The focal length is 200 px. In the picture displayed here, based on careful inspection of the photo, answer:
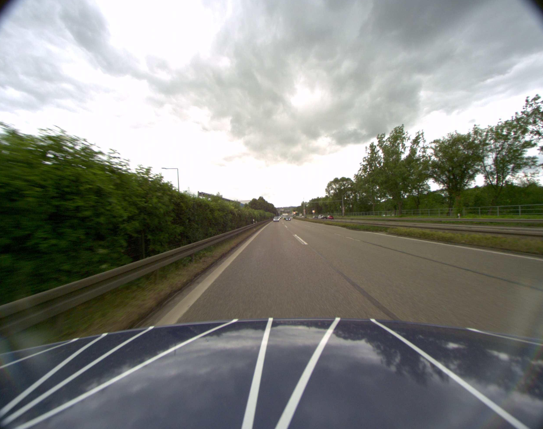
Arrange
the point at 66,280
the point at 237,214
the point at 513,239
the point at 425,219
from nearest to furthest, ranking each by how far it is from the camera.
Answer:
the point at 66,280 → the point at 513,239 → the point at 237,214 → the point at 425,219

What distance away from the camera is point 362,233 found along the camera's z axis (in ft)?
60.0

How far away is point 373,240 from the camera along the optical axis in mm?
12921

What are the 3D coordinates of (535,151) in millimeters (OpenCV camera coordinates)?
(30073, -7172, 22831)

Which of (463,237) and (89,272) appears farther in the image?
(463,237)

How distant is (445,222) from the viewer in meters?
25.4

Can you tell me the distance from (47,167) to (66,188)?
349mm

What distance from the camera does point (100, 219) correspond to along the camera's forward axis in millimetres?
3465

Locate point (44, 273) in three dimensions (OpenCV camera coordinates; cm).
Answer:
(-318, 83, 275)

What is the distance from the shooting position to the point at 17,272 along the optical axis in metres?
2.58

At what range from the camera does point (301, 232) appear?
1999 centimetres

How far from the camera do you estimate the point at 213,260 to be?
7.19 meters

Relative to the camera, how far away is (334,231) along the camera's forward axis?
20.0m

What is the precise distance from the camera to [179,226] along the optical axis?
723cm

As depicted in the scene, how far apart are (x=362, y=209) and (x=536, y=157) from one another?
143 feet

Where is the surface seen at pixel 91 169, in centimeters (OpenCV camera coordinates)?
(-304, -76, 336)

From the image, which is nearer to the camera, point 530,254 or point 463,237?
point 530,254

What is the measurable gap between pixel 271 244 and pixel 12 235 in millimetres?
10192

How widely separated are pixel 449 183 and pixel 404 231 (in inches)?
760

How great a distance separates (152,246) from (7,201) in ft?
10.4

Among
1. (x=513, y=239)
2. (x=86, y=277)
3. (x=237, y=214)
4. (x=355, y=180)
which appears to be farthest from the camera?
(x=355, y=180)

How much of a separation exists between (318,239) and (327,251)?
16.6 feet

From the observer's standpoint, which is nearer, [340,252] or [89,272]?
[89,272]
